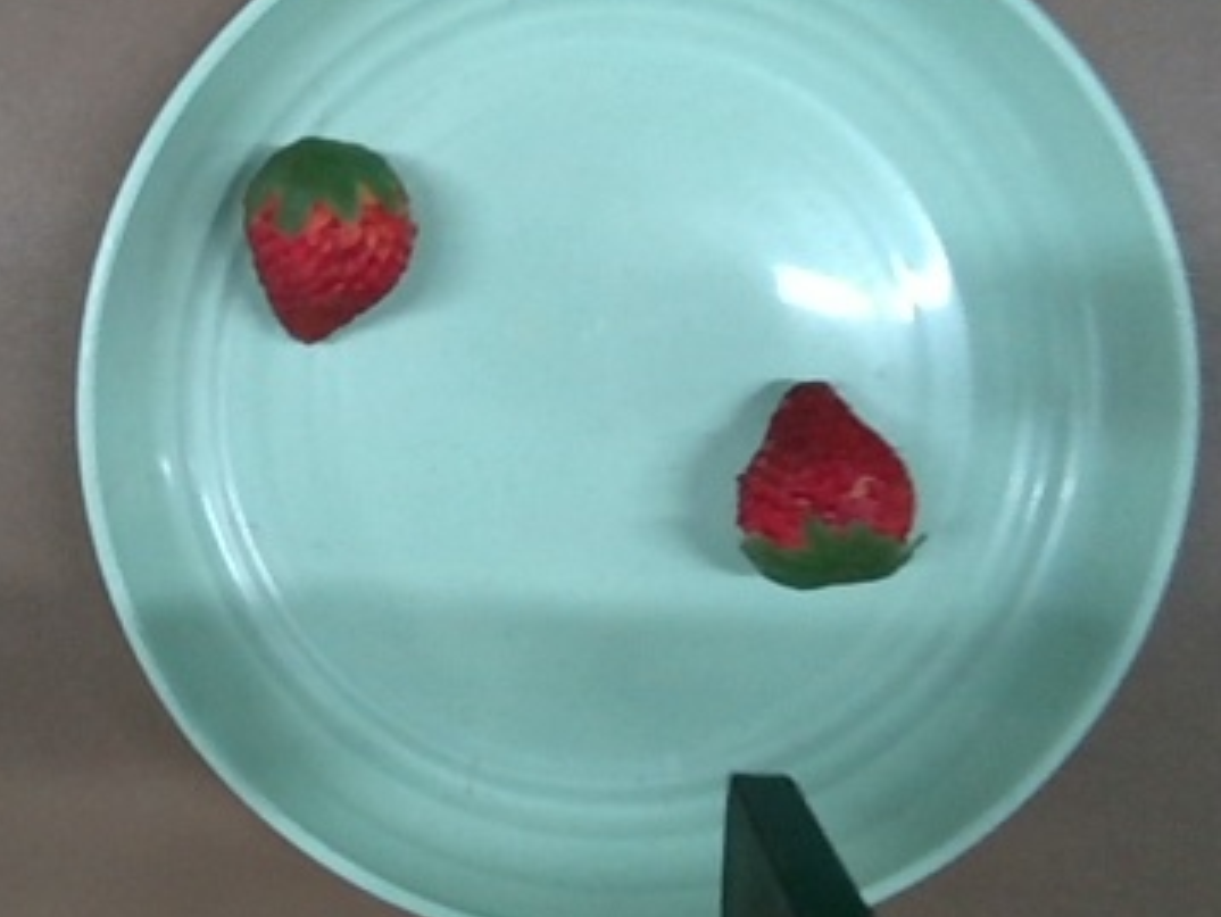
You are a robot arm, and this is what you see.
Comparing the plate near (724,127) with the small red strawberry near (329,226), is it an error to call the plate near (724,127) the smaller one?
Yes.
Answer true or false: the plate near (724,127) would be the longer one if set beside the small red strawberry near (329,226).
True.
